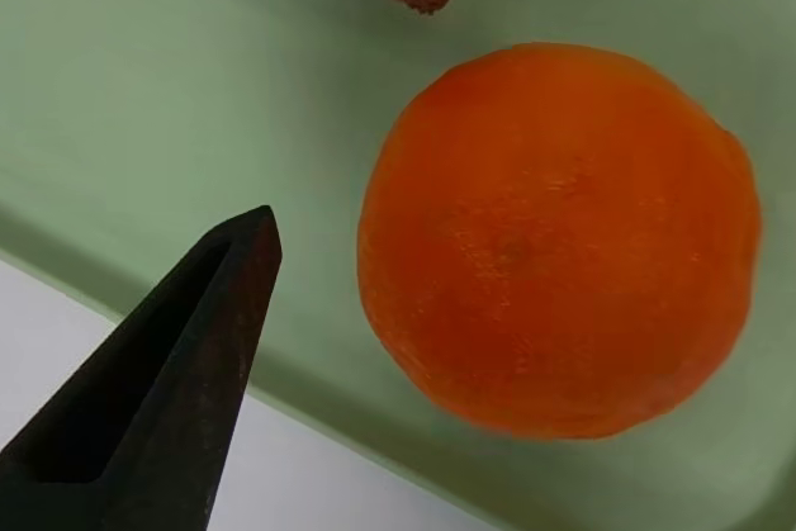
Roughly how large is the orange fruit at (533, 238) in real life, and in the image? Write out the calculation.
Physical size ~ 6.7 cm
Edges: (362, 213), (754, 272)
Size in pixels = sqrt((754 - 362)**2 + (272 - 213)**2) = 396 px
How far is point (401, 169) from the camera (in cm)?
13.4
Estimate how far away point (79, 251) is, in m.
0.214
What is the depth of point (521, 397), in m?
0.135
